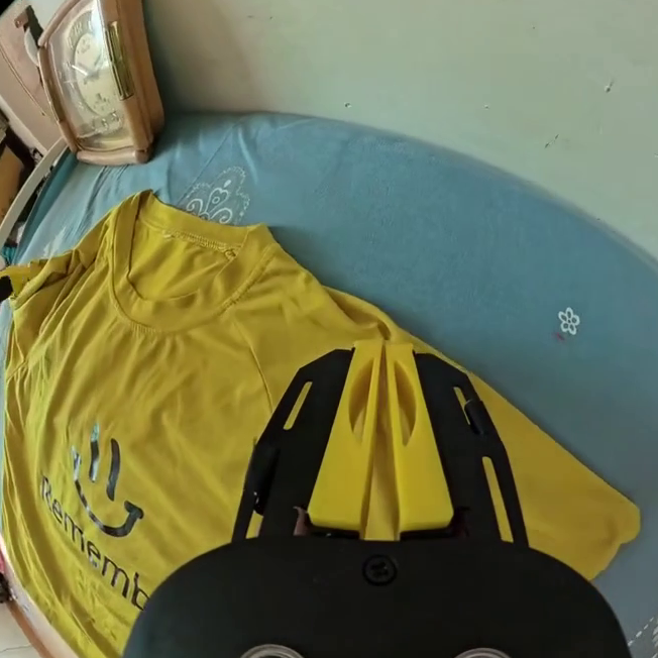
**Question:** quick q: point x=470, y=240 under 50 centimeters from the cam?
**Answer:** yes

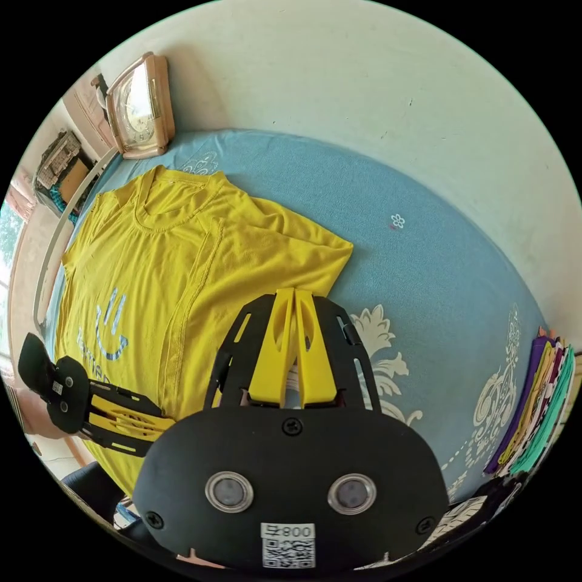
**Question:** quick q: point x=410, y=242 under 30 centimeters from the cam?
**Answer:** yes

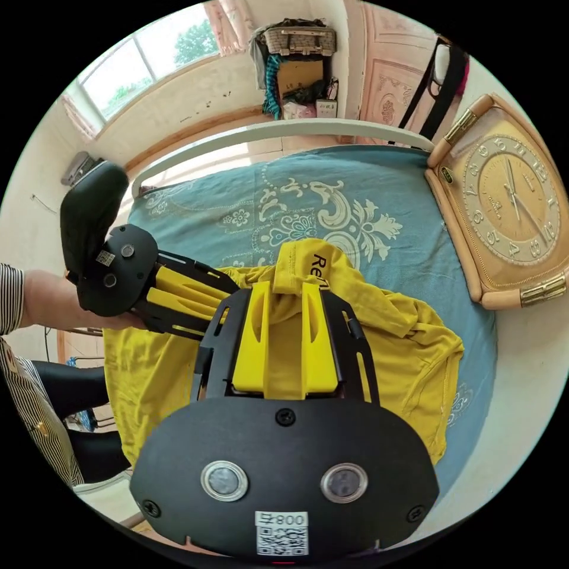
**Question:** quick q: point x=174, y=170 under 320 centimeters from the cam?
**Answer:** yes

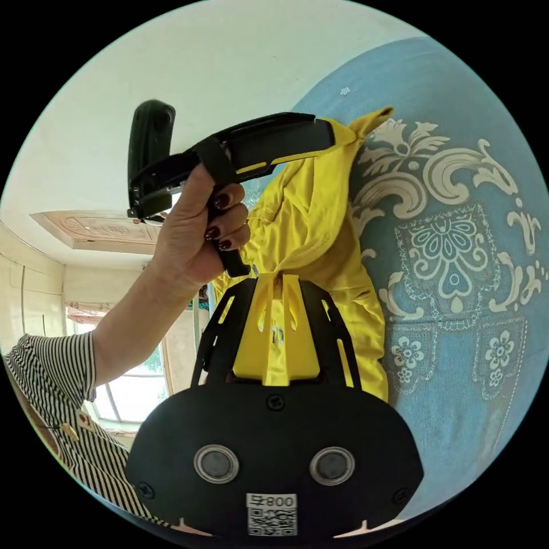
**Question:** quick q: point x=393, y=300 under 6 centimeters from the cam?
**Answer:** no

